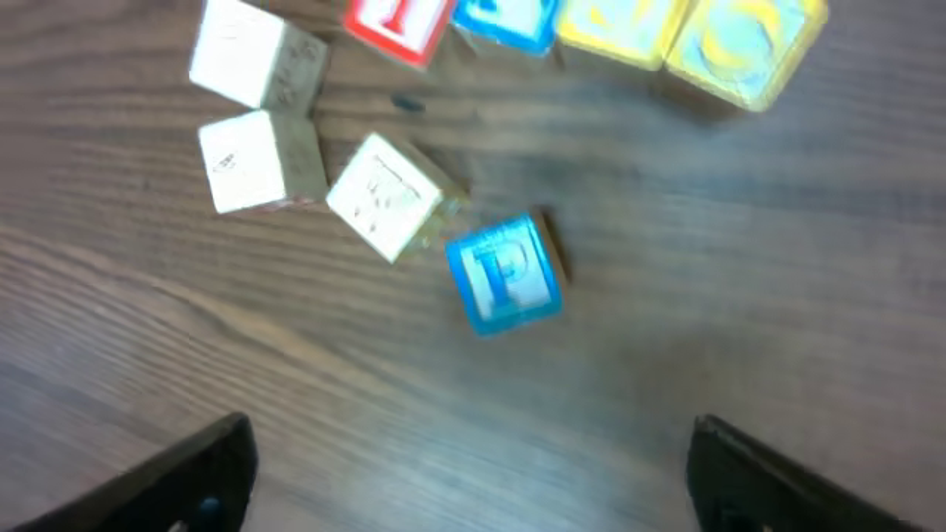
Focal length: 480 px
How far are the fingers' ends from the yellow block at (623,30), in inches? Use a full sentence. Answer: The yellow block at (623,30) lies roughly 4.4 in from the fingertips.
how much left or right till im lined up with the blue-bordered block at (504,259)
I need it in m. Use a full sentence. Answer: Taken left-right from the claw, the blue-bordered block at (504,259) is located 0.011 m right.
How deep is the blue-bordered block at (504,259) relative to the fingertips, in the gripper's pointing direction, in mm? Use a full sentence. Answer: Measured along the approach axis, the fingertips are short of the blue-bordered block at (504,259) by 61 mm.
